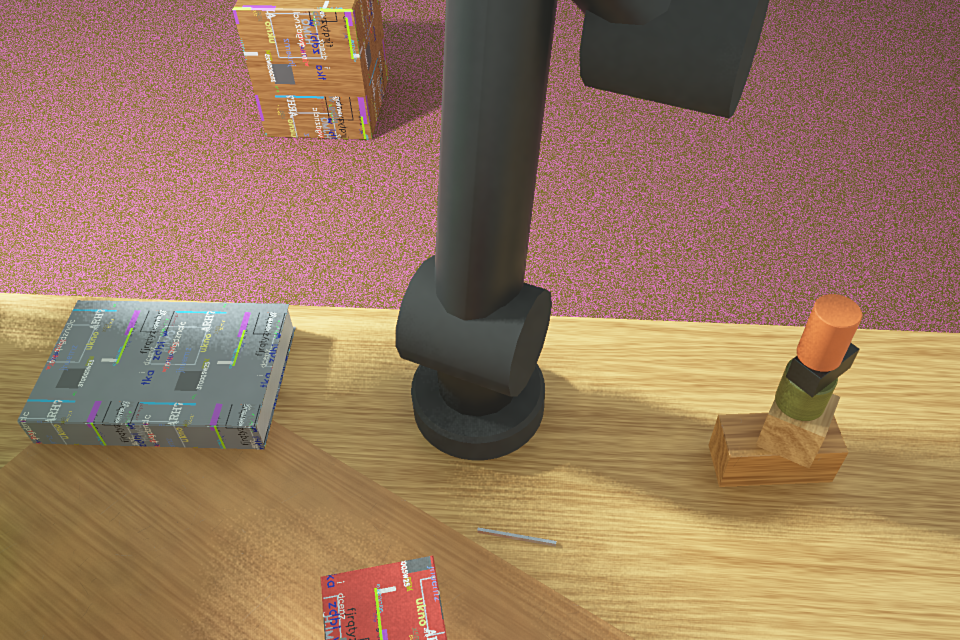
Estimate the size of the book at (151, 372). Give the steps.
True size ~ 21.9 cm
Edges: (42, 370), (282, 376)
Size in the image = sqrt((282 - 42)**2 + (376 - 370)**2) = 240 px
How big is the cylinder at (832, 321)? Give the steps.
True size ~ 5.6 cm
Edges: (811, 368), (844, 296)
Size in the image = sqrt((844 - 811)**2 + (368 - 296)**2) = 79 px
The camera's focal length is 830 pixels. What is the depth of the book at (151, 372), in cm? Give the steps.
Depth = focal length * true size / size in the image = 830 * 21.9 / 240 = 75.7 cm
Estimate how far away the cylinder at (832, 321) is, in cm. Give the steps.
Depth = focal length * true size / size in the image = 830 * 5.6 / 79 = 58.8 cm
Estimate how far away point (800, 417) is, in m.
0.642
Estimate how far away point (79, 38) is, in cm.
273.1
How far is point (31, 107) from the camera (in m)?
2.471
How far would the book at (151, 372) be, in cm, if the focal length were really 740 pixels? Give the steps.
Depth = focal length * true size / size in the image = 740 * 21.9 / 240 = 67.5 cm
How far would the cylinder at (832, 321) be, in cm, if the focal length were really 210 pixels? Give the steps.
Depth = focal length * true size / size in the image = 210 * 5.6 / 79 = 14.9 cm
